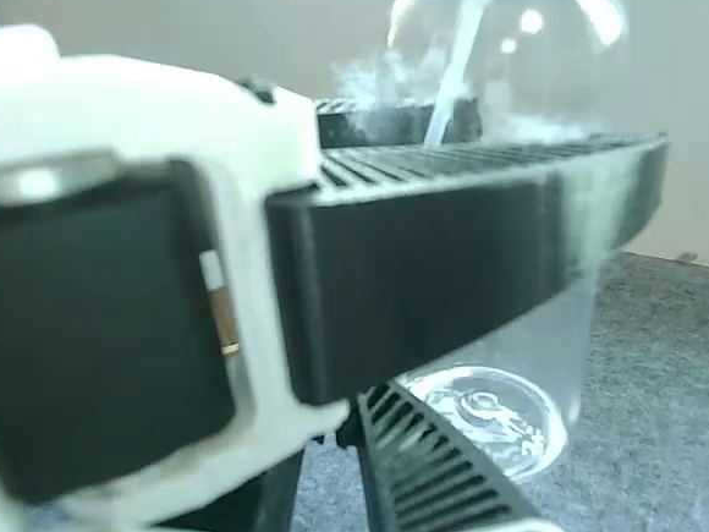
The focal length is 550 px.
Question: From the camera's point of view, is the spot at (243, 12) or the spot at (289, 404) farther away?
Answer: the spot at (243, 12)

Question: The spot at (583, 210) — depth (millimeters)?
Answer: 75mm

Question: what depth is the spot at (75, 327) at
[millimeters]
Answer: 53mm

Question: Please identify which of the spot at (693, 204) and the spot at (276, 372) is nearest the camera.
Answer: the spot at (276, 372)

